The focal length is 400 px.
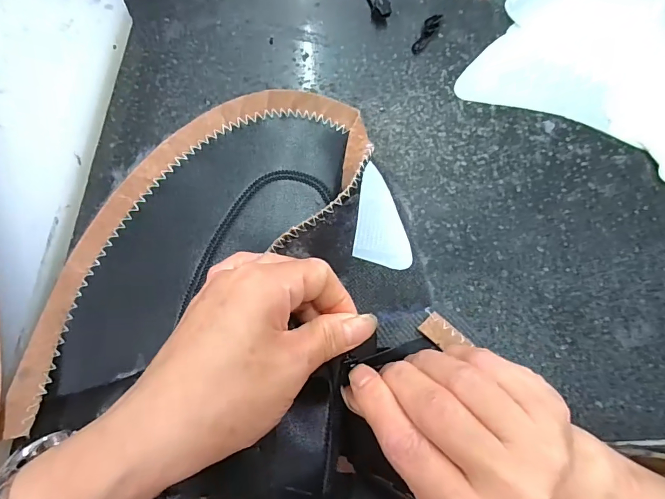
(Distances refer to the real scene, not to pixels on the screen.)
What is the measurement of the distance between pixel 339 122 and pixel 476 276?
0.431 feet

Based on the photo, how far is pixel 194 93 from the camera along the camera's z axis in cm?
24.8

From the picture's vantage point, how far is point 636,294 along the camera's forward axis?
0.291 metres

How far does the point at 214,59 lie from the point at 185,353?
19.9 cm

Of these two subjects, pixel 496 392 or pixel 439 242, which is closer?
pixel 496 392

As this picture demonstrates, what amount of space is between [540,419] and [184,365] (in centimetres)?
13.9

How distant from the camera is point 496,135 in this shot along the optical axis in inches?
11.37

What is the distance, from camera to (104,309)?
20.8 centimetres

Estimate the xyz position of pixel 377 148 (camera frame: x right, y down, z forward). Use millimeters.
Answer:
(29, -67, 270)

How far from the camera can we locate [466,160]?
28.2 cm

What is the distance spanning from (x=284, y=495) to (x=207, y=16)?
0.290 metres

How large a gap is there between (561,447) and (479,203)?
15.6cm

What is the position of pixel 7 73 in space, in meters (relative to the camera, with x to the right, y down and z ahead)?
(-0.176, -0.095, 0.200)

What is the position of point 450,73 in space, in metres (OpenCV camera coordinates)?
(0.081, -0.123, 0.290)

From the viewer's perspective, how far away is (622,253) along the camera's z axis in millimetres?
294

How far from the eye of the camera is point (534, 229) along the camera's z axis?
0.283 m

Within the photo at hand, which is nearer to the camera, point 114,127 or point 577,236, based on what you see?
point 114,127

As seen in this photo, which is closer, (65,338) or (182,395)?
(182,395)

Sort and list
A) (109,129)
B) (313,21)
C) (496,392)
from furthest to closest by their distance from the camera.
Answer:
(313,21)
(109,129)
(496,392)

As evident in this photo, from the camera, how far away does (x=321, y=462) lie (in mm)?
206

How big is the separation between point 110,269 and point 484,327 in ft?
0.750

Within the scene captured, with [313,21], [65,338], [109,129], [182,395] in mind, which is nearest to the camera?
[182,395]

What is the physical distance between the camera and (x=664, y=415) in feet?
0.916
